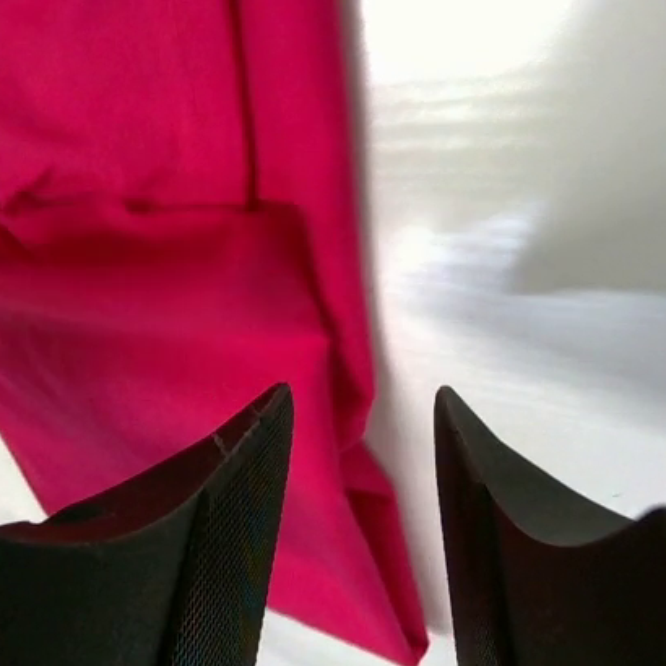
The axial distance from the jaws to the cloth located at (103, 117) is 0.077 metres.
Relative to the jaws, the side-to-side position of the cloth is 0.075 metres to the left.
